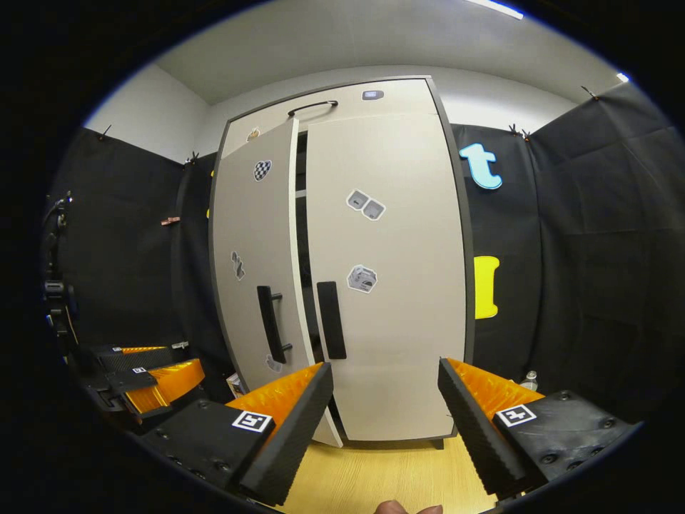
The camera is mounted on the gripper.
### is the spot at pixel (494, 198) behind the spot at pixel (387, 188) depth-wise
Yep

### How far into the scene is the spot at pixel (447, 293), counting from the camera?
Approx. 334 millimeters

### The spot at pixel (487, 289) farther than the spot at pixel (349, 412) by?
Approx. 499 millimeters

